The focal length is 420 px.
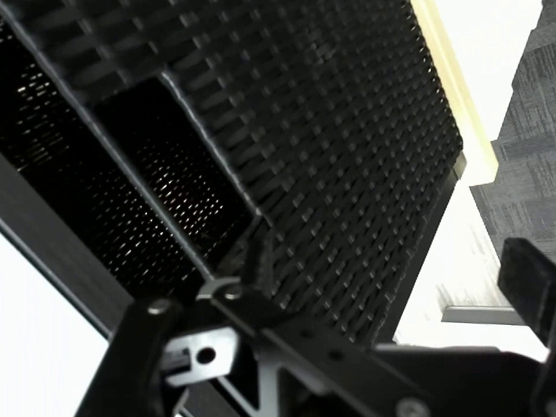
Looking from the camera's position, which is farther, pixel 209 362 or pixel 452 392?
pixel 209 362

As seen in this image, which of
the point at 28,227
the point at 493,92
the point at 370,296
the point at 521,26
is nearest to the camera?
the point at 28,227

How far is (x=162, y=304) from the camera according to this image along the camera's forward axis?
0.11 meters

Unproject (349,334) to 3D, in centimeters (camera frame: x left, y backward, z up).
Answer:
(-4.3, -25.4, -7.6)

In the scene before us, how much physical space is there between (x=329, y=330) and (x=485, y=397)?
0.109ft

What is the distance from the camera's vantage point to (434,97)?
0.39 m

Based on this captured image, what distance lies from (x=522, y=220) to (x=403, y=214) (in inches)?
52.75

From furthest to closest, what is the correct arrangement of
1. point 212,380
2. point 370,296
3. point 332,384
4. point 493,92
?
point 493,92
point 370,296
point 212,380
point 332,384

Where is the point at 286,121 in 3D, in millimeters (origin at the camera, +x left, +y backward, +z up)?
(-5, -239, 49)

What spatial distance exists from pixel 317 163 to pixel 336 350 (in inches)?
6.99

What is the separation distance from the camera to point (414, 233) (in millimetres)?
326

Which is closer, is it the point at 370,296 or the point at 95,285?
the point at 95,285

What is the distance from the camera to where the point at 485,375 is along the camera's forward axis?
85 millimetres

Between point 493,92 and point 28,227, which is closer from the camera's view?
point 28,227

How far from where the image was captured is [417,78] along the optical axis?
36.6 centimetres

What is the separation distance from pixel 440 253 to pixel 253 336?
172.8cm

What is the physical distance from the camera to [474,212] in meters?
1.50

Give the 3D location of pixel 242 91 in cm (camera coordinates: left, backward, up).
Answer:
(1.8, -21.9, 6.0)

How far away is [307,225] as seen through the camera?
0.24 m

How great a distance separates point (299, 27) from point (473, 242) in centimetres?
152.7

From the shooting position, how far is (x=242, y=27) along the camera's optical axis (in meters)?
0.23

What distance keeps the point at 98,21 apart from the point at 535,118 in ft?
4.45

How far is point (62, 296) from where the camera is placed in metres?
0.17
